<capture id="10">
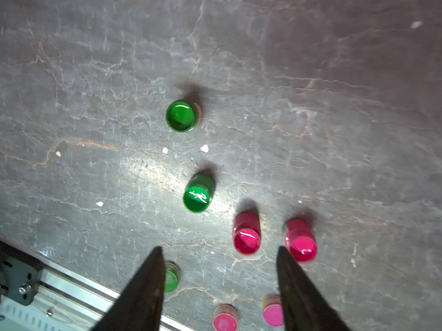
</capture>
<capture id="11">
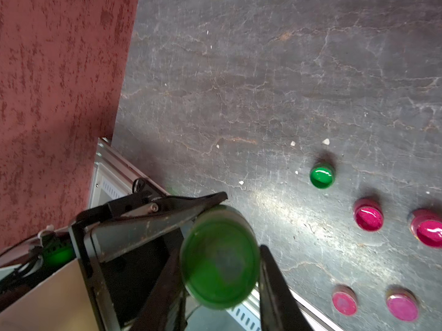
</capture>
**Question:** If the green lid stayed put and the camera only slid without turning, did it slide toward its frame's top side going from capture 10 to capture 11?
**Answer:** yes

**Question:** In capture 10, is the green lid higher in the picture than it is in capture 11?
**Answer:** yes

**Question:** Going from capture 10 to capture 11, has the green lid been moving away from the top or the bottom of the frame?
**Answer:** the top

